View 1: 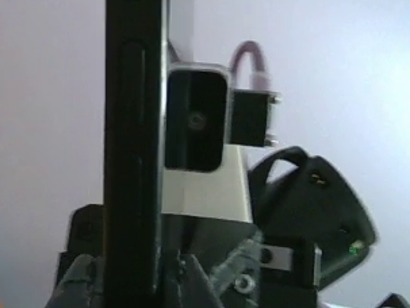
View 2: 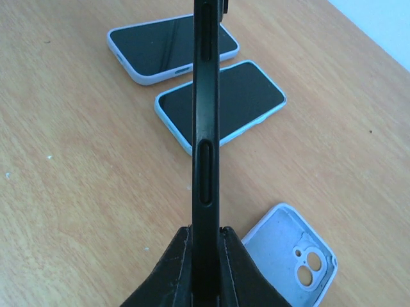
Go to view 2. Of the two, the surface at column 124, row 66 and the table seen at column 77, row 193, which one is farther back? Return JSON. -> {"value": "surface at column 124, row 66"}
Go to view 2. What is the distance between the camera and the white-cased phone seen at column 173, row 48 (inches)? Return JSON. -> {"value_in": 11.0}
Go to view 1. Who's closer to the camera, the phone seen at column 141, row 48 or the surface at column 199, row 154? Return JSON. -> {"value": "phone seen at column 141, row 48"}
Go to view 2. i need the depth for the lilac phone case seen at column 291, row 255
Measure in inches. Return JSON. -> {"value_in": 8.6}
